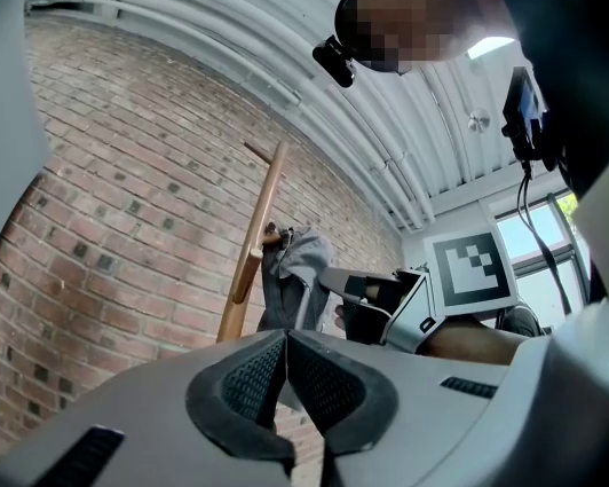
### Tell me the distance from the viewpoint to pixel [321, 202].
Close to 102.6 centimetres.

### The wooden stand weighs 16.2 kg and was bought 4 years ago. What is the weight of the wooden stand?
16.2 kg

### If you measured from the camera, would the stand located at [256, 256] or pixel [281, 136] be closer?
It looks like the stand located at [256, 256] is nearer.

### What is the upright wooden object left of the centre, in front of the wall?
A wooden stand with pegs

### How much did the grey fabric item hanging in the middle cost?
I can't tell its price from the photo.

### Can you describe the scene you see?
I see a wooden stand with pegs in front of a brick wall, with a grey fabric item hanging on it. A hand-held device with a black-and-white square marker is next to the fabric, and part of a person is at the upper right. Above are a white ceiling with pipes, and there is a bright window on the right.

